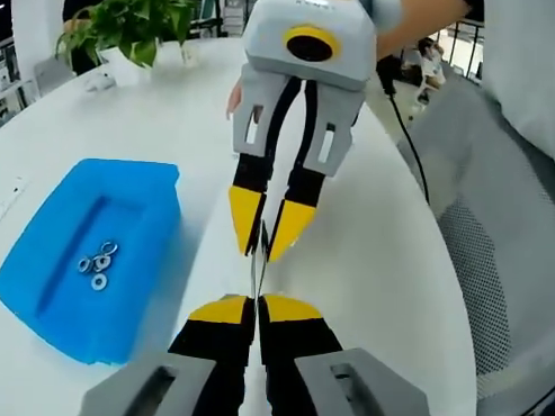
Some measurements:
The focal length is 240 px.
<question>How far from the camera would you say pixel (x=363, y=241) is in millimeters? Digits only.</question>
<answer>216</answer>
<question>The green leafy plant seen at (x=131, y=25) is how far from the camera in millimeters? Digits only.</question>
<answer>342</answer>
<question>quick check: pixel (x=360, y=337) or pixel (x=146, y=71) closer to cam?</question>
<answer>pixel (x=360, y=337)</answer>
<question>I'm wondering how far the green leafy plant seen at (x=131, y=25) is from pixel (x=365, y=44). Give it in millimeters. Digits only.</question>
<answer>566</answer>
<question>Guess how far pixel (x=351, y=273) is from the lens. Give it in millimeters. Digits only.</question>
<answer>190</answer>
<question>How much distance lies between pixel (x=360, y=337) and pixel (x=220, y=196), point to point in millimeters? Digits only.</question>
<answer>188</answer>
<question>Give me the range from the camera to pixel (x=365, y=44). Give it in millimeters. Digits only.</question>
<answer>86</answer>
